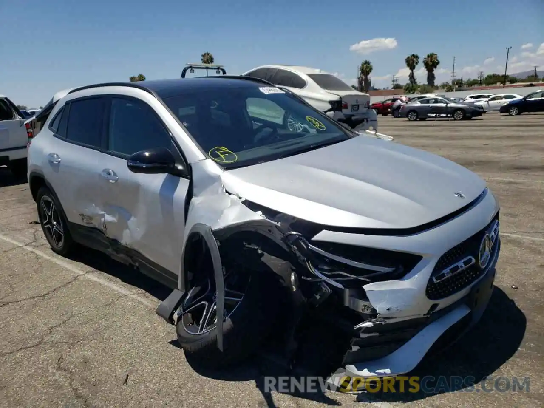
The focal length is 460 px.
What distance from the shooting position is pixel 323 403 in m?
2.60

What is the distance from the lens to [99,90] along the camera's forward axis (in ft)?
14.1

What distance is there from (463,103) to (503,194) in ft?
69.2

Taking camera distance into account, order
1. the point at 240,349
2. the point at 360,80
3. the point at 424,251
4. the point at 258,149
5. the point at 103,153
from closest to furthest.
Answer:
1. the point at 424,251
2. the point at 240,349
3. the point at 258,149
4. the point at 103,153
5. the point at 360,80

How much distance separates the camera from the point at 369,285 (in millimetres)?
2350

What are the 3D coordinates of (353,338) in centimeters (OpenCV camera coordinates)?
(42, 69, 241)

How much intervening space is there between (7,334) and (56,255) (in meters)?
1.80

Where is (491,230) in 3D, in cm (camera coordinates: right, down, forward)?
(135, 17, 286)

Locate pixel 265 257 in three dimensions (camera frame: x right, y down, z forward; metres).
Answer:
(-0.04, 0.31, 2.66)

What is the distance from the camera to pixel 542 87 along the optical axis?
158 feet

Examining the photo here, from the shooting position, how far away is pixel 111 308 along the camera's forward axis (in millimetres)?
3939

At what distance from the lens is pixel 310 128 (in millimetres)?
3941

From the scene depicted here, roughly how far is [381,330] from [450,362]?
31.6 inches

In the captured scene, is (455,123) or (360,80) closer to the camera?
(455,123)

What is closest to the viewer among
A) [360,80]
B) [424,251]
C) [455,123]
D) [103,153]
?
[424,251]

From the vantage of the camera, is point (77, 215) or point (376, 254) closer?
point (376, 254)

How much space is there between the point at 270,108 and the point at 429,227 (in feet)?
6.83

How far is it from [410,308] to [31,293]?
361cm

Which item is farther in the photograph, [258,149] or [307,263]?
[258,149]

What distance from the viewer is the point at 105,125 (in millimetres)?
4066

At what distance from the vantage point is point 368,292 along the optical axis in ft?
7.69

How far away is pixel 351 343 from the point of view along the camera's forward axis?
2412 millimetres

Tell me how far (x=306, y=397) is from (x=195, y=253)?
1.12m
